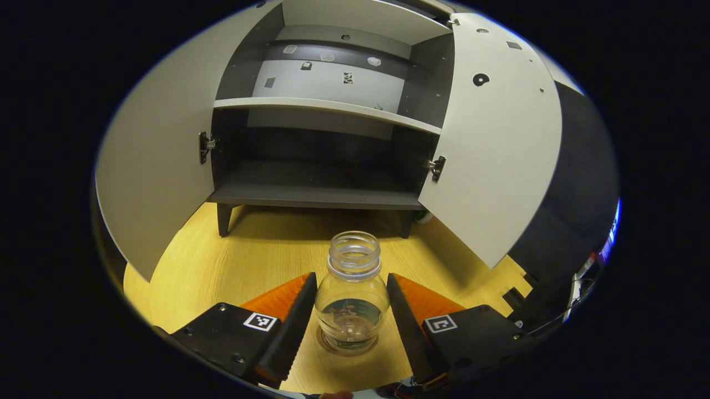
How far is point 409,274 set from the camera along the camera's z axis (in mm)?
329

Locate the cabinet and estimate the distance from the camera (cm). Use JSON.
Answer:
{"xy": [316, 194], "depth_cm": 32.2}

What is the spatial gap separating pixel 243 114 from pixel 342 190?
36.9 cm

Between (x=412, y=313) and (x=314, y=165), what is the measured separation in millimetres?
447

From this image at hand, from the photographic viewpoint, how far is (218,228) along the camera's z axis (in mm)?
300

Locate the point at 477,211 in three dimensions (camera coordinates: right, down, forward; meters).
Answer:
(0.197, 0.018, 0.235)

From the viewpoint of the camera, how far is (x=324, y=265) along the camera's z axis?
32.0cm

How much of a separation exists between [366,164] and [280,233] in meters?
0.355

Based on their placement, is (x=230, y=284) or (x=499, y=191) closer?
(x=499, y=191)

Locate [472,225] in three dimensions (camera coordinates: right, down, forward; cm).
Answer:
(19.3, 4.4, 24.2)

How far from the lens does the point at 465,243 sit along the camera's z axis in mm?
252

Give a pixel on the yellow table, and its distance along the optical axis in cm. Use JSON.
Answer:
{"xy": [222, 266], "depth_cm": 24.9}

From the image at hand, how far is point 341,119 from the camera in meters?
0.476

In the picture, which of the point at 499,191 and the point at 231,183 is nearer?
the point at 499,191

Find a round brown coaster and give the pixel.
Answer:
(331, 349)

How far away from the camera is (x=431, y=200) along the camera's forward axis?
33.7cm

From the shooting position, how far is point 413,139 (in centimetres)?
42.1

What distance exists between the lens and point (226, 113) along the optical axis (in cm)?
24.4

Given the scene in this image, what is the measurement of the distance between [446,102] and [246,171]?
49.4 centimetres

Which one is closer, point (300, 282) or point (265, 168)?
point (300, 282)
